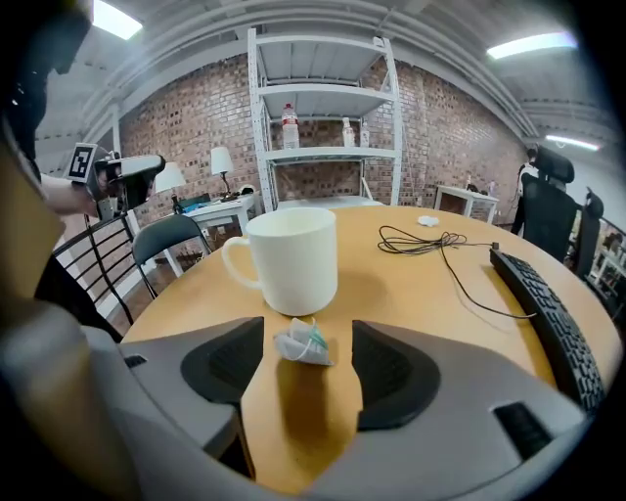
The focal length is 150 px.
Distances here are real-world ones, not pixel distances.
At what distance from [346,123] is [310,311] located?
105.3 centimetres

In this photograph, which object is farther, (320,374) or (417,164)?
(417,164)

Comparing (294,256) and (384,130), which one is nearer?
(294,256)

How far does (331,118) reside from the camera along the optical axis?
108.9 centimetres

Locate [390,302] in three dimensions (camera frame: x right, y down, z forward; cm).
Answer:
(8.2, 5.6, 14.1)

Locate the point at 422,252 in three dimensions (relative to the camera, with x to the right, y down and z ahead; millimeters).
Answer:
(185, 5, 218)

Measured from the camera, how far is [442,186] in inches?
55.92

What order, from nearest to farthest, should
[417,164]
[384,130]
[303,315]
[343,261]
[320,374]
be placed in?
[320,374]
[303,315]
[343,261]
[384,130]
[417,164]

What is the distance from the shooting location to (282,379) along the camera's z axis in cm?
8.7

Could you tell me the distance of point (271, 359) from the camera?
101mm

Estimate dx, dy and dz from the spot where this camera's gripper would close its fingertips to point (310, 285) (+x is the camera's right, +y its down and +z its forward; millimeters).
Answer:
(5, -23, 17)

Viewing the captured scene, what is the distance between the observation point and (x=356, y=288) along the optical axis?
167 mm

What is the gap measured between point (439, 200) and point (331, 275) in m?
2.23

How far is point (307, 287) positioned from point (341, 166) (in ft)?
5.01

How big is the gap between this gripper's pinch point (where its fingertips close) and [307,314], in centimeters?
3.4

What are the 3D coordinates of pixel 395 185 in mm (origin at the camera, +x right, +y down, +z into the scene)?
(591, -462, 934)

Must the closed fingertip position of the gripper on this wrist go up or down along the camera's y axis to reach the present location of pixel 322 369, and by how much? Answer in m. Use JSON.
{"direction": "down", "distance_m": 0.036}

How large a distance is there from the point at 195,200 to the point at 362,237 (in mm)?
1320

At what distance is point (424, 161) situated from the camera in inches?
52.71

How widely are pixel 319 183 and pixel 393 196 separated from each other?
2.436 ft

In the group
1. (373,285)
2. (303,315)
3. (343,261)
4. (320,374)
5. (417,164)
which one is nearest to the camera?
(320,374)

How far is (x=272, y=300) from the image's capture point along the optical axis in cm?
13.8

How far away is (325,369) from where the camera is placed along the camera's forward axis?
0.09m

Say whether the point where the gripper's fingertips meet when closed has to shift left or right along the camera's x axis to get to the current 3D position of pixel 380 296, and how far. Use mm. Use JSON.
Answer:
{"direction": "right", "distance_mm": 80}

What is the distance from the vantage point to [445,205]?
1.58 meters

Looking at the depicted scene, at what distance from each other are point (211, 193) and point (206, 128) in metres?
0.68

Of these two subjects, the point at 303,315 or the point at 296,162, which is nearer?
the point at 303,315
